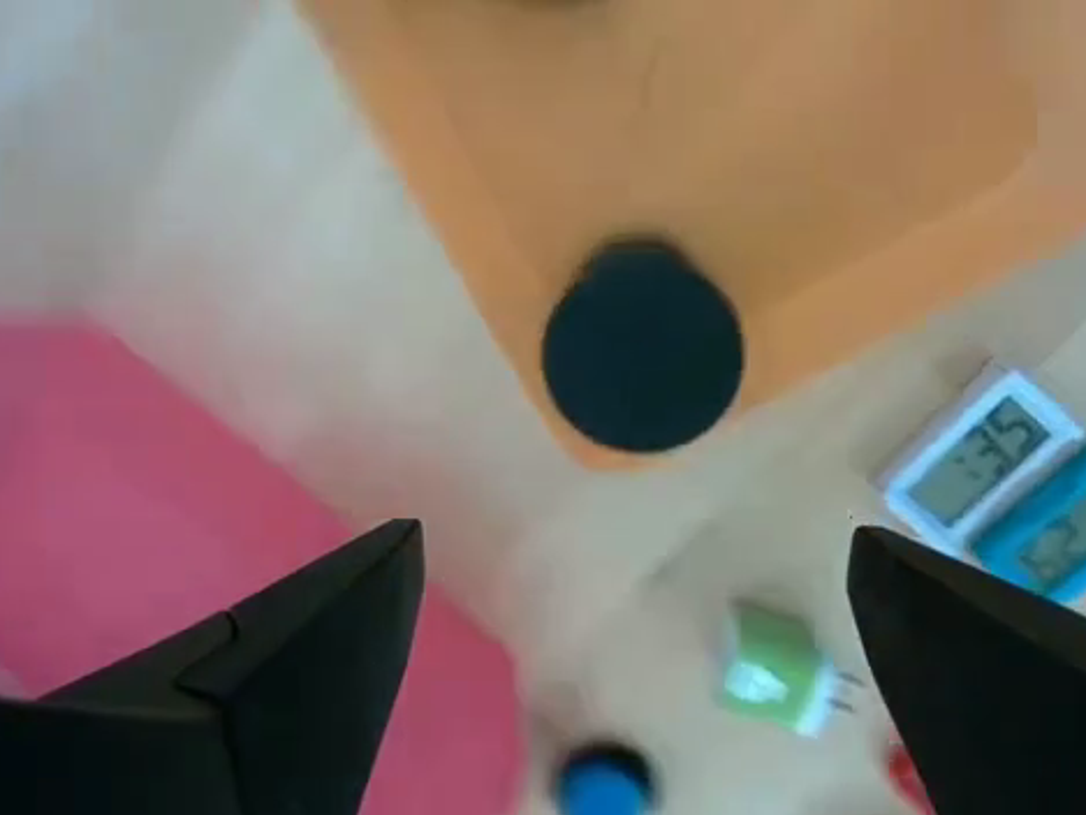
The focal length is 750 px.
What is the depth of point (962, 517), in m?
0.264
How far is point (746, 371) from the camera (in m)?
0.269
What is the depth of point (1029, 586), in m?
0.268
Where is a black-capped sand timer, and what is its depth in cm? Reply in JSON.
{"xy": [642, 348], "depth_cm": 17.0}
